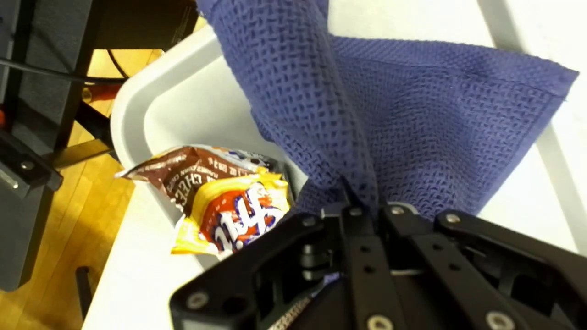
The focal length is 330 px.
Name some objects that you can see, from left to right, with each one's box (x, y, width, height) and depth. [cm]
1. white plastic tray: [111, 0, 476, 254]; 26.6 cm
2. chip bag: [117, 145, 161, 70]; 22.6 cm
3. chip bag: [172, 173, 118, 84]; 26.2 cm

